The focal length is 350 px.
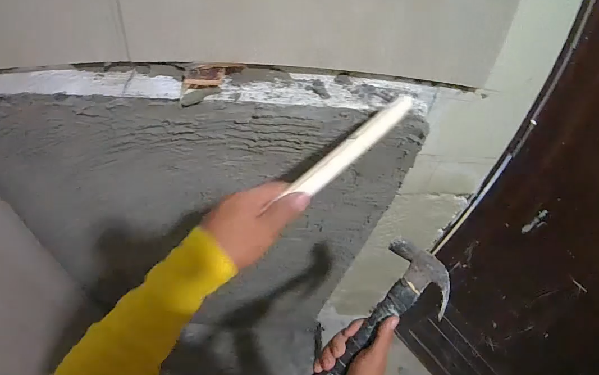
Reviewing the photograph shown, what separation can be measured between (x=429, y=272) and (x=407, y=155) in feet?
0.65

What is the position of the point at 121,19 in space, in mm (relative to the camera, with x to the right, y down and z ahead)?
(-235, -220, 378)

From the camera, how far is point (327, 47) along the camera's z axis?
43.6cm

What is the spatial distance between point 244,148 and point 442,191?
1.558ft

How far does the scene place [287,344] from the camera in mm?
1424

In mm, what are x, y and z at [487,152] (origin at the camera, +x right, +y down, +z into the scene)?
(388, -64, 640)

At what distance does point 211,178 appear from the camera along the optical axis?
0.57m

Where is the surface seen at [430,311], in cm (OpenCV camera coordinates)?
(49.0, 46.4, 117.6)

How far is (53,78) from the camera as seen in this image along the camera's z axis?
0.44 metres

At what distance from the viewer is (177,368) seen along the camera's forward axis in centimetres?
132.5

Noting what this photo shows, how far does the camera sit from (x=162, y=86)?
1.491 ft

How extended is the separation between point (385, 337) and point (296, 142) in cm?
29.7

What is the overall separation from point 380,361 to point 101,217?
0.64 metres

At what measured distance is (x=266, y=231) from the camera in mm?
343

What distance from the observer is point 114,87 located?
0.45 meters

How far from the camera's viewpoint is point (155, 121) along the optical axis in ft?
1.53
